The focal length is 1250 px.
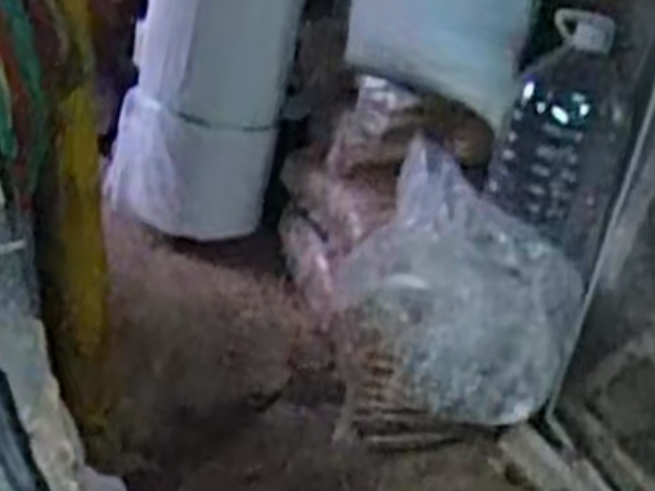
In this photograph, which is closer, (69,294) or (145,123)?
(69,294)

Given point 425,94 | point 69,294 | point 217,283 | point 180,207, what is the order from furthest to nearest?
point 180,207, point 217,283, point 425,94, point 69,294

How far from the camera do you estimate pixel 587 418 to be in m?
1.894

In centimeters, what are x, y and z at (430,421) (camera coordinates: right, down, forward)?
(15.0, 25.8, 185.1)

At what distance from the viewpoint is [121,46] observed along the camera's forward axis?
89.83 inches

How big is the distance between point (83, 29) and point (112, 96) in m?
1.016

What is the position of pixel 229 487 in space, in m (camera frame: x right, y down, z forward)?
(-0.140, 0.346, 1.812)

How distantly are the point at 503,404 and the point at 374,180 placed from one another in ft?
1.363

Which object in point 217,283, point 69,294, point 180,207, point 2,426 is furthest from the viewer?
point 180,207

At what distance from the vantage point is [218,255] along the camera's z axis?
7.227ft

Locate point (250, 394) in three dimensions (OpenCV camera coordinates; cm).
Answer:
(-11.6, 22.5, 189.7)

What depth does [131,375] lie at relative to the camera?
176.7 centimetres

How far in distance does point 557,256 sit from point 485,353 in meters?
0.175

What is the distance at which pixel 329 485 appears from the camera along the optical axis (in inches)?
72.82

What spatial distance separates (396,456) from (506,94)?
1.865ft

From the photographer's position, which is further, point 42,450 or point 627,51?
point 627,51

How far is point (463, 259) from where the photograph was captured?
6.056 ft

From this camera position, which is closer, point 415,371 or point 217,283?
point 415,371

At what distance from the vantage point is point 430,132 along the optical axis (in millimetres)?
1966

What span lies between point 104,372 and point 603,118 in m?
0.792

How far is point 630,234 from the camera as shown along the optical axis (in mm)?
1843

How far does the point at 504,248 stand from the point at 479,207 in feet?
0.287

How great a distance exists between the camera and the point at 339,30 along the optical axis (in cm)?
252.3
